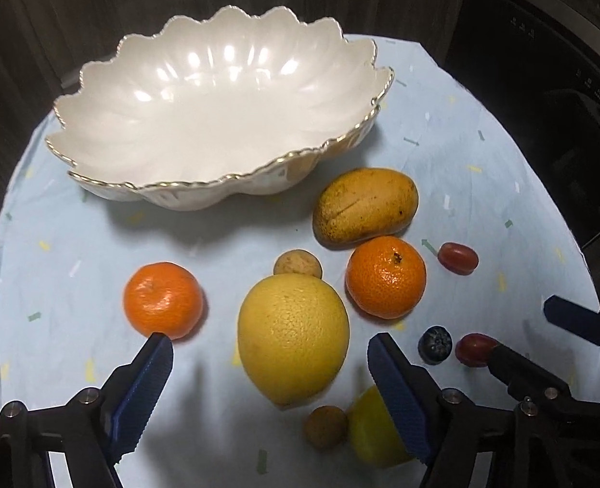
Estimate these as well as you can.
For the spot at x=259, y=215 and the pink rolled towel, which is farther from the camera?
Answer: not in this picture
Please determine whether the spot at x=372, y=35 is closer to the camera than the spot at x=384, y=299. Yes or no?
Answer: no
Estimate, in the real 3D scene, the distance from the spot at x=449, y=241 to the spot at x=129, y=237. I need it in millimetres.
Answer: ~233 mm
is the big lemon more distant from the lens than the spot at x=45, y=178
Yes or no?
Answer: no
